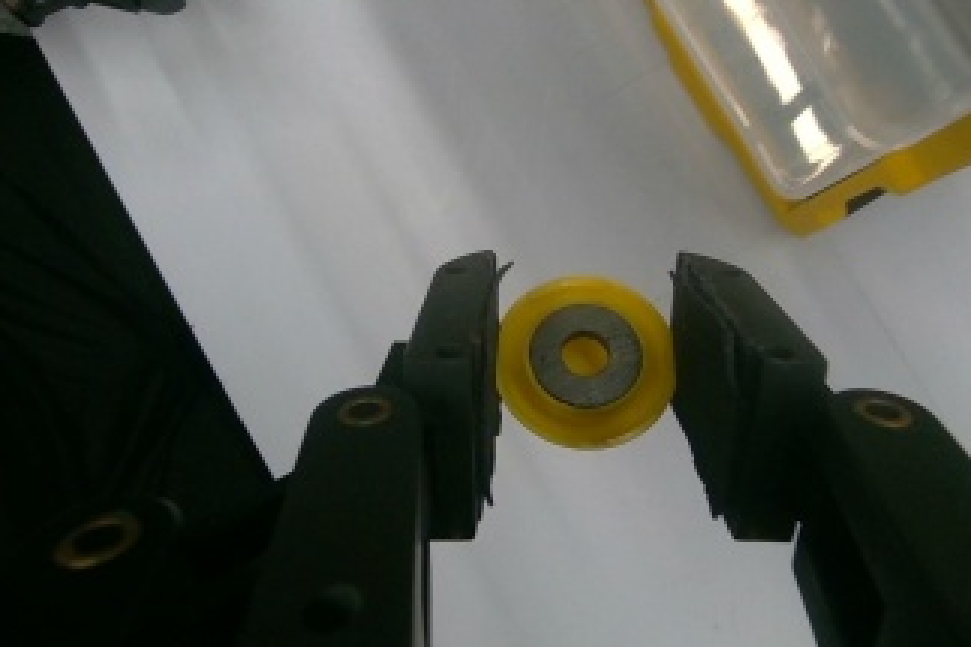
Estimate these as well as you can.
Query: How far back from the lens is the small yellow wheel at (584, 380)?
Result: 97 millimetres
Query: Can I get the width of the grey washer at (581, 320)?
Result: 16 millimetres
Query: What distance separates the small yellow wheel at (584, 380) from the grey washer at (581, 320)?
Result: 9 millimetres
